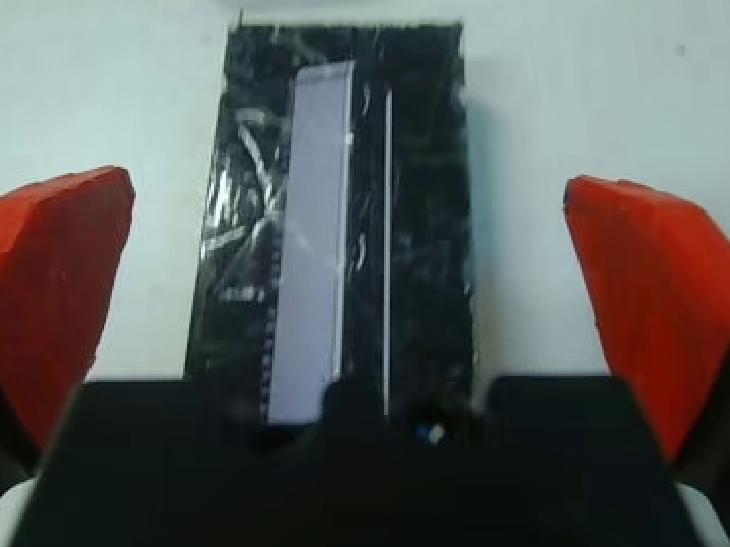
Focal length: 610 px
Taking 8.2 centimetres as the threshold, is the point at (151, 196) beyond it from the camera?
yes
